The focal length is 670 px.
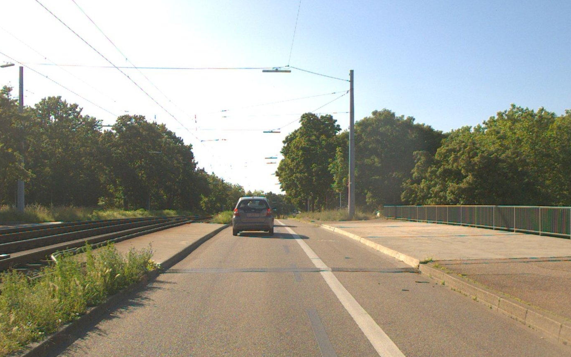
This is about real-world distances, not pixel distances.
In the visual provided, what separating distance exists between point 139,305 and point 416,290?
4.71 m

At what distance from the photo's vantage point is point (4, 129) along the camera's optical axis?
44.4 meters

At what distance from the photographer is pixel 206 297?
10140 mm

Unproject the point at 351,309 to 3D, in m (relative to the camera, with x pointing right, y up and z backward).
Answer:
(0.91, -1.72, -9.16)

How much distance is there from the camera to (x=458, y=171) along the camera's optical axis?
43.7 m

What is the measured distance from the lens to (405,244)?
19697 millimetres

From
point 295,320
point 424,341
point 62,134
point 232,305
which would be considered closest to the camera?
point 424,341

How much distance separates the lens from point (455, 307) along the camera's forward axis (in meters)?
9.60

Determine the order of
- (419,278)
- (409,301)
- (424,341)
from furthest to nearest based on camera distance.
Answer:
(419,278)
(409,301)
(424,341)

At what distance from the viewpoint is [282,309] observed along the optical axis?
9.12 m

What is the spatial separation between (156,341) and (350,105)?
45713mm

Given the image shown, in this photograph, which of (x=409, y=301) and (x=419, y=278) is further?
(x=419, y=278)

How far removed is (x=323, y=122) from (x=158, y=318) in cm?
6153

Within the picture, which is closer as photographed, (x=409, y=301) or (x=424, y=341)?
(x=424, y=341)

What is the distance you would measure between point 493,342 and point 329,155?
6147 cm

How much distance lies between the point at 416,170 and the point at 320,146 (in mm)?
17842

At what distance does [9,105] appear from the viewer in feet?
146

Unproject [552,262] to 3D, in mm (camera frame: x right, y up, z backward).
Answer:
(5520, -1650, -13837)

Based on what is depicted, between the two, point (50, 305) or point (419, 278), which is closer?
point (50, 305)

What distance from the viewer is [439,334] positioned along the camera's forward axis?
7.62 meters

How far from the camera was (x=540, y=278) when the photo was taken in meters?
11.3

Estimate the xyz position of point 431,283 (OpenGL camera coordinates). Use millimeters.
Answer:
(2677, -1840, -12222)

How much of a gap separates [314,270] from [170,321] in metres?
6.10
